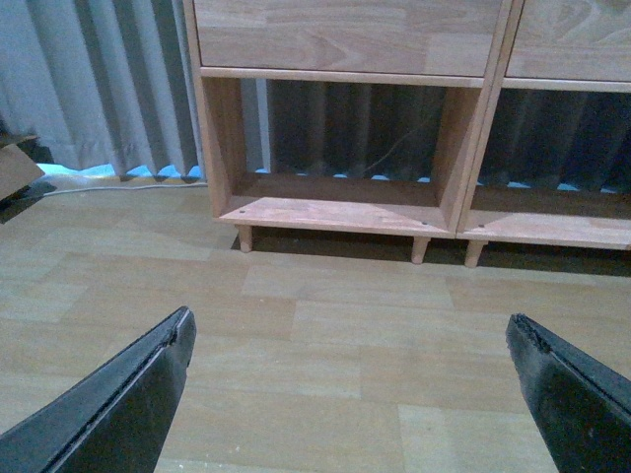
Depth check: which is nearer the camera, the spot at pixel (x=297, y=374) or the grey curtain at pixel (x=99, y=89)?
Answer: The spot at pixel (x=297, y=374).
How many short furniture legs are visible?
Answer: Three
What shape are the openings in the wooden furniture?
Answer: Rectangular
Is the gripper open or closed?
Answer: The gripper is open.
